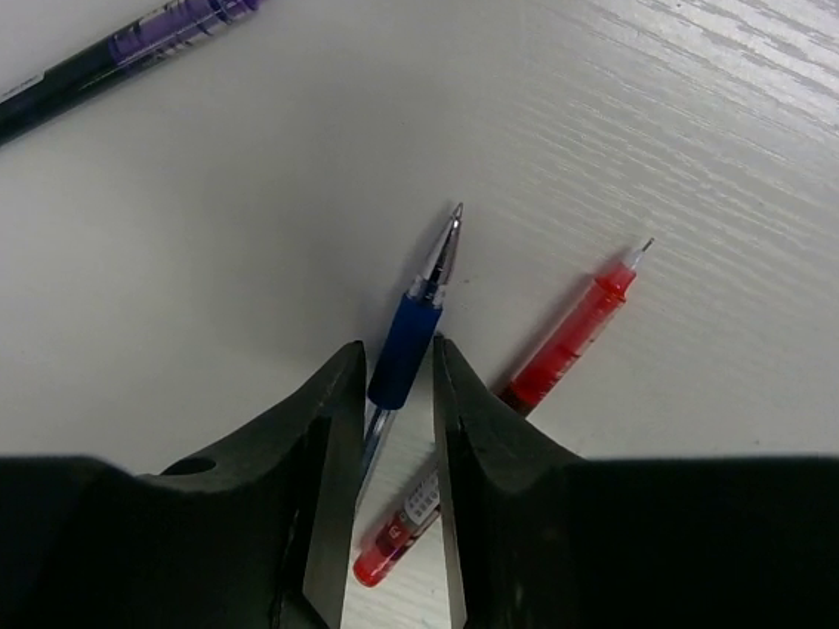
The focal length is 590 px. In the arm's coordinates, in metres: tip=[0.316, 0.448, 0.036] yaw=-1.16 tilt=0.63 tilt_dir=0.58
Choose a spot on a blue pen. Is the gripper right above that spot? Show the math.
Blue pen: pixel (418, 317)
Spot straight below the gripper: (398, 353)
Gap right in the picture ≈ 0.006 m
Gap up in the picture ≈ 0.011 m
Picture right, in the arm's axes = (cos(yaw), sin(yaw)) = (cos(-1.16), sin(-1.16)) = (0.399, -0.917)
Picture up, in the arm's axes = (-sin(yaw), cos(yaw)) = (0.917, 0.399)
Move = gap right × picture right + gap up × picture up = 0.006 × (0.399, -0.917) + 0.011 × (0.917, 0.399) = (0.012, -0.001) m
Target = tip + move = (0.316, 0.448) + (0.012, -0.001) = (0.328, 0.447) m
Length of the move = √(0.012² + (-0.001)²) = 0.012 m
Lined up (within 0.02 m)? 0.012 < 0.02, so yes
